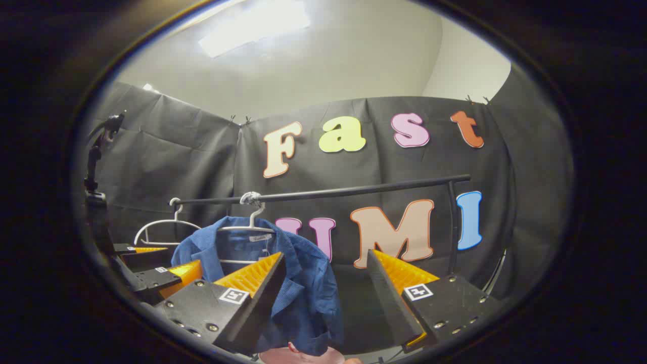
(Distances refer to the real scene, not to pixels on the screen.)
[INFO] pixel (283,226) → pixel (319,251) length: 41 cm.
[INFO] pixel (358,249) → pixel (238,139) length: 116 cm.
[INFO] pixel (436,246) camera depth: 54 cm.
[INFO] farther one between pixel (283,226) and pixel (238,139): Pixel (238,139).
[INFO] camera distance difference pixel (383,115) vs pixel (348,293): 22 cm.
[INFO] depth to pixel (319,251): 42 cm.
[INFO] sensor-to-pixel (358,249) distance: 65 cm.
[INFO] Euclidean distance pixel (348,293) to pixel (436,246): 47 cm.
